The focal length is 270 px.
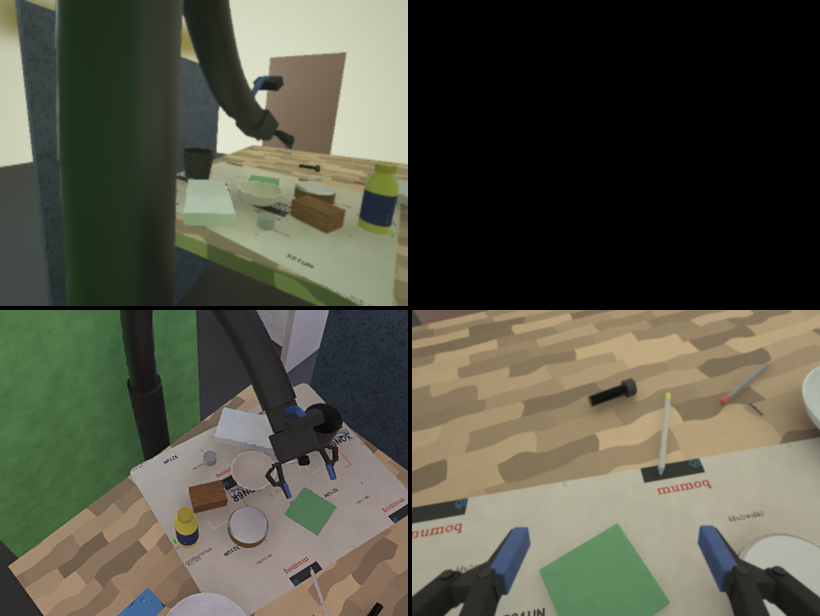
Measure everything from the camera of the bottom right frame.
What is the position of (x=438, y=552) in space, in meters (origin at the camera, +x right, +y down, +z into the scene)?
(-0.175, 0.088, 0.266)

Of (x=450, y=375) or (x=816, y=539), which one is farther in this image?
(x=450, y=375)

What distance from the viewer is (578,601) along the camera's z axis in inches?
8.94

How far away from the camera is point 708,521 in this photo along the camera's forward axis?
26.6cm

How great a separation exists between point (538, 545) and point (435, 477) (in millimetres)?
165

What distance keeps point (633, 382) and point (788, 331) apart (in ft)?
1.038

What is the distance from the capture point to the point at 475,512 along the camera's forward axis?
11.44 inches

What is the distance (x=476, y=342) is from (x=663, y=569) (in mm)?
528

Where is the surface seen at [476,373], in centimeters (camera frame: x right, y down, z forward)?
(-23.3, -15.0, 45.3)

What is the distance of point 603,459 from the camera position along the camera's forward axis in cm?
32.4

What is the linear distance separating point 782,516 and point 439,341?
646mm

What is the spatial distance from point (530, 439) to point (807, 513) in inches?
12.70

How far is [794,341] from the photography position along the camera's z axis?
0.449 metres

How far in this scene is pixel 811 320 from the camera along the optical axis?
0.486 m

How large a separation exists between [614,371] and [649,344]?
0.097 meters

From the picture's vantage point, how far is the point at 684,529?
0.861ft

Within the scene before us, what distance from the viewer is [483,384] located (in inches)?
17.01

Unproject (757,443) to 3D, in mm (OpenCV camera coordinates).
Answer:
(170, -24, 322)

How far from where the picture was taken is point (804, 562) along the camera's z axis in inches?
8.01
